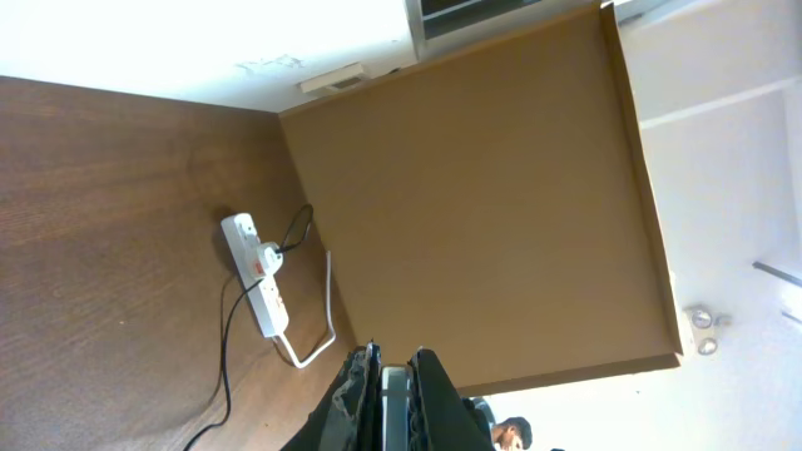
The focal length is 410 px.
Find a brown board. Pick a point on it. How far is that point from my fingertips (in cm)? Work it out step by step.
Where the fingertips would meet: at (397, 370), depth: about 9.5 cm
Brown board: at (471, 168), depth: about 96.4 cm
Forward = object depth - fingertip depth = 96.4 - 9.5 = 86.9 cm
Right of the fingertips: about 16.6 cm
Down from the fingertips: about -17.1 cm
Total distance = sqrt(forward^2 + right^2 + down^2) = sqrt(86.9^2 + 16.6^2 + (-17.1)^2) = 90.1 cm
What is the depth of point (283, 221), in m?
0.859
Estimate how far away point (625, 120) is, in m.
0.894
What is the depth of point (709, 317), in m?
2.594
